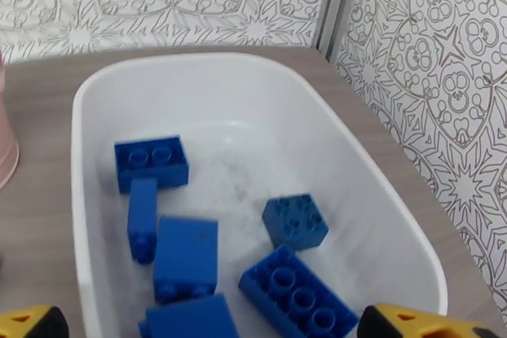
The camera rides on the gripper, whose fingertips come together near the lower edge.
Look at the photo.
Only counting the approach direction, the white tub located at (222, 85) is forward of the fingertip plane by 21 cm.
